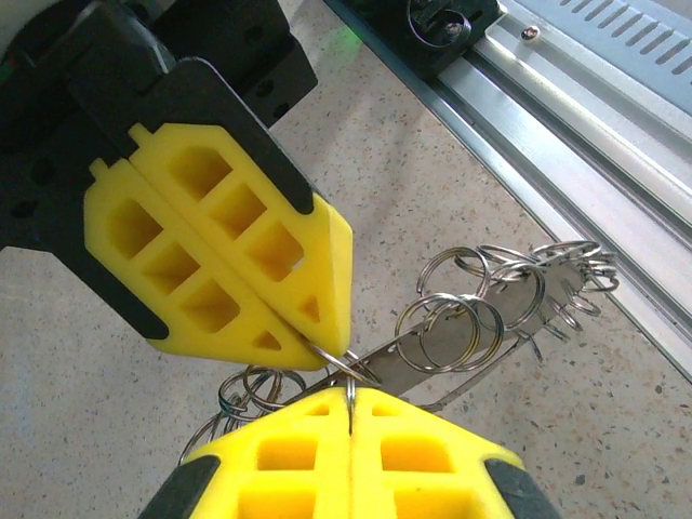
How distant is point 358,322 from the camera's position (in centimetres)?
27.0

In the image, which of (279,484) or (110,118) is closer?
(279,484)

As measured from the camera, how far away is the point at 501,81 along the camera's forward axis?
27.5 centimetres

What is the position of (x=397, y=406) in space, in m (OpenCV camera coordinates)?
(0.010, 0.028, 0.081)

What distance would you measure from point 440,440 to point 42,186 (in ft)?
0.315

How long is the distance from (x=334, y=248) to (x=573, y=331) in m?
0.170

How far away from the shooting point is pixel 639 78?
0.233 m

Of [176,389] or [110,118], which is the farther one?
[176,389]

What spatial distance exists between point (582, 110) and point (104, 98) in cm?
25.0

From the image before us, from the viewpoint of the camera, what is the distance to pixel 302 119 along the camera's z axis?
1.166ft

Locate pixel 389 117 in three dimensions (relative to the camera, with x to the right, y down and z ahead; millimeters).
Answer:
(32, -105, 311)

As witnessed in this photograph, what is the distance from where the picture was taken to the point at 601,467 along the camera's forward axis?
0.188m

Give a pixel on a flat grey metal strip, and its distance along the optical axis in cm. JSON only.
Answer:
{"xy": [428, 363], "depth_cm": 12.0}

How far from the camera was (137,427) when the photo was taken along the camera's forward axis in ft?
1.103

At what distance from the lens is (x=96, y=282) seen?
0.092 meters

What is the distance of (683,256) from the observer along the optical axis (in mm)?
198

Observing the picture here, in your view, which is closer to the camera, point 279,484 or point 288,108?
point 279,484

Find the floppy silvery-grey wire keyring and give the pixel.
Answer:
(482, 313)

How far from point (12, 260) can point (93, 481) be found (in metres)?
0.351
